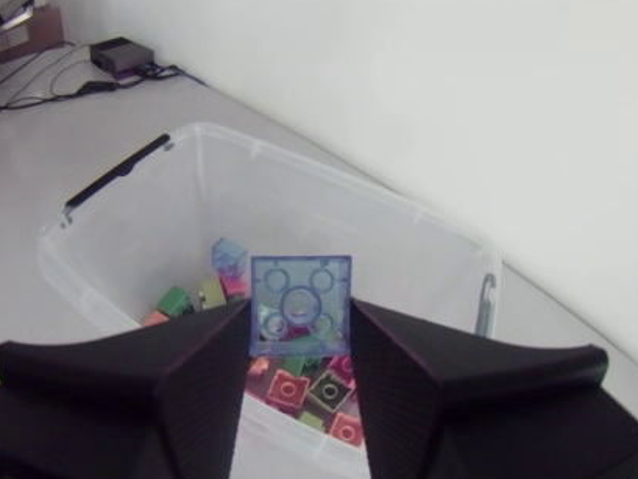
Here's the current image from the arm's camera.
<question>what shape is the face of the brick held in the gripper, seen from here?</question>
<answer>It looks roughly square, with circular features inside.</answer>
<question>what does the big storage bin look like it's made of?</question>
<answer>clear plastic</answer>
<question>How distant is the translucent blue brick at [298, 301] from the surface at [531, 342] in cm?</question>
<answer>~42.7 centimetres</answer>
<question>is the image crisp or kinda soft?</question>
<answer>It's a bit soft and low-res, especially in the background.</answer>
